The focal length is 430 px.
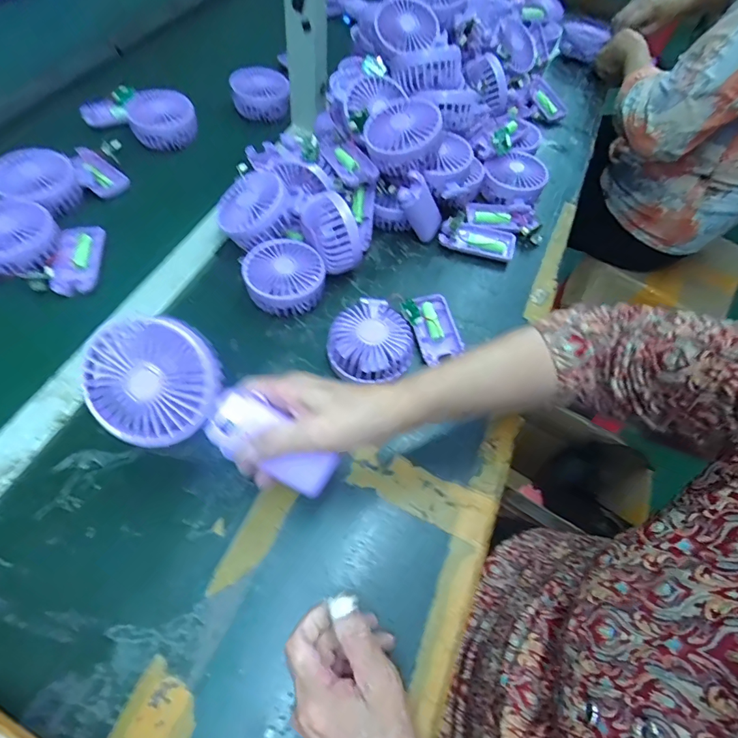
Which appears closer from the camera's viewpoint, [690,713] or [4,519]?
[690,713]

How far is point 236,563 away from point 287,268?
0.969 feet

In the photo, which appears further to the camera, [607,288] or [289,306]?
[607,288]

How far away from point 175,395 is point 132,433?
4.4 centimetres

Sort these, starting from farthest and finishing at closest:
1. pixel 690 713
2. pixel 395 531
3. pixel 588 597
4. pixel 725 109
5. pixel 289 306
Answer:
pixel 725 109
pixel 289 306
pixel 395 531
pixel 588 597
pixel 690 713

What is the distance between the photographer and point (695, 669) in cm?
21.3

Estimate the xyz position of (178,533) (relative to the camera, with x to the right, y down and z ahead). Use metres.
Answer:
(-0.161, 0.139, 0.367)

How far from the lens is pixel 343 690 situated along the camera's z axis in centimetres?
27.2

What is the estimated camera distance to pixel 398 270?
1.787ft

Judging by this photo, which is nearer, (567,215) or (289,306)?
(289,306)

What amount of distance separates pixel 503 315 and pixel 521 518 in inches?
21.57

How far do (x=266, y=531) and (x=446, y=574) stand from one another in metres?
0.16

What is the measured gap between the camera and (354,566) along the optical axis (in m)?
0.36

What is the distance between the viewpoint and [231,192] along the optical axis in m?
0.52

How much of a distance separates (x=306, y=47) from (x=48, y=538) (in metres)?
0.63

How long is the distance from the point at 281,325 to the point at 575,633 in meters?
0.38

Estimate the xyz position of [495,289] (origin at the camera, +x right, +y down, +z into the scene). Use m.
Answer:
(0.158, -0.099, 0.544)

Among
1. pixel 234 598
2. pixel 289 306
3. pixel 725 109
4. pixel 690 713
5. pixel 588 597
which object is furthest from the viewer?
pixel 725 109

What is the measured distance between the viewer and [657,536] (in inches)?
10.40

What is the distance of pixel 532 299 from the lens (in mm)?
534

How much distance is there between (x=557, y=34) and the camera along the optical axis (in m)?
0.84

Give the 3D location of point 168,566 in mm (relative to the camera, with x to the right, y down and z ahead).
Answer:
(-163, 161, 353)

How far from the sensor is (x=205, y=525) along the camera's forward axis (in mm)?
372
